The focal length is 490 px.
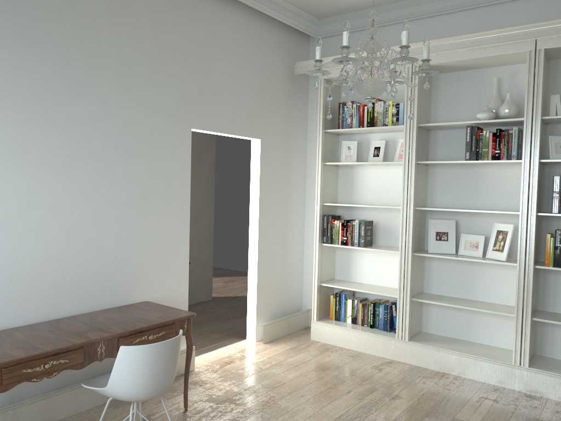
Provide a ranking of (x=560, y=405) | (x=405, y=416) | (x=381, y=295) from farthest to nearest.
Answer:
(x=381, y=295) → (x=560, y=405) → (x=405, y=416)

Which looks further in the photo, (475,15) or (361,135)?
(361,135)

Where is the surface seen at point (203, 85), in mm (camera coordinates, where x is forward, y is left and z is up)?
(4105, 650, 1058)

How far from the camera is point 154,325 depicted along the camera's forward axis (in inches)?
118

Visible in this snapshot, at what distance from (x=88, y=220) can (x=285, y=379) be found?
1.95 m

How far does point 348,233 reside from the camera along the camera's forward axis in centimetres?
478

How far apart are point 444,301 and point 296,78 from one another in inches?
106

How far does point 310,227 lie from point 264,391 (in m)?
2.14

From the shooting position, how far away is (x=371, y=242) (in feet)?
15.8

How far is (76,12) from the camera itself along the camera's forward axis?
3175 millimetres

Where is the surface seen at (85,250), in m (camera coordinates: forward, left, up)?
(3.30, 1.33, -0.27)

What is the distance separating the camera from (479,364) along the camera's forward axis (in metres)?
3.96

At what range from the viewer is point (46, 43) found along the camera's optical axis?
9.95ft

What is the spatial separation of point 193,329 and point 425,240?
2574 millimetres

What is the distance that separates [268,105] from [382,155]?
4.01 feet

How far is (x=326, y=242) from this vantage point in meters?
4.92

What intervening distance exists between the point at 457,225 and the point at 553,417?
66.9 inches

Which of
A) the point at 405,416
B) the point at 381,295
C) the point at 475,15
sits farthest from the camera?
the point at 381,295

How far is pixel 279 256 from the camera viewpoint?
16.6 feet

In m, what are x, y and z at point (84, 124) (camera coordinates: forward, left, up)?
(3.26, 1.32, 0.57)

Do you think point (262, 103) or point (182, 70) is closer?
point (182, 70)

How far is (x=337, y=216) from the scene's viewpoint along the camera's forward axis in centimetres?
500
